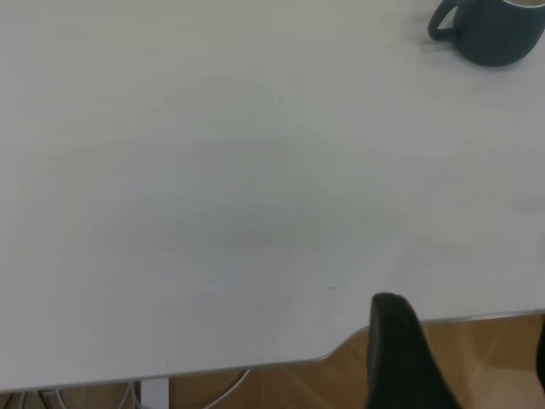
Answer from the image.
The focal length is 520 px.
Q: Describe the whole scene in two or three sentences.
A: A pale tabletop fills most of the view, with a dark mug near the top right corner. Black gripper fingers reach in at the lower right. Below the table's edge, a brown floor and some light-coloured cables can be seen.
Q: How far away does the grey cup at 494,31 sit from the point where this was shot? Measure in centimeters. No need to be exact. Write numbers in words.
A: fifty-four centimetres
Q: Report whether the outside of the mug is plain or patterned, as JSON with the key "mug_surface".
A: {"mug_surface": "plain"}
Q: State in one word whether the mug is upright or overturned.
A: Upright
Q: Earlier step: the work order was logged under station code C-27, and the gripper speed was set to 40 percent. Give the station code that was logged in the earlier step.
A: Station code C-27
